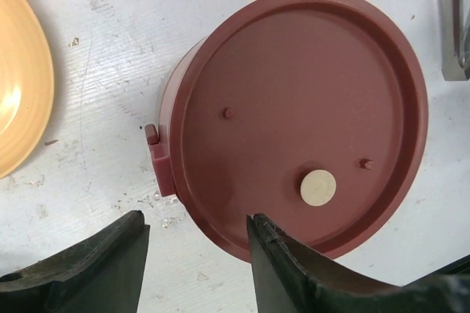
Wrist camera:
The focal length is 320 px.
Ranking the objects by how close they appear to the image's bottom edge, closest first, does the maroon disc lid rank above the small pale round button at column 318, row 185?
no
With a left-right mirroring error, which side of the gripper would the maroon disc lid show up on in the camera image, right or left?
left
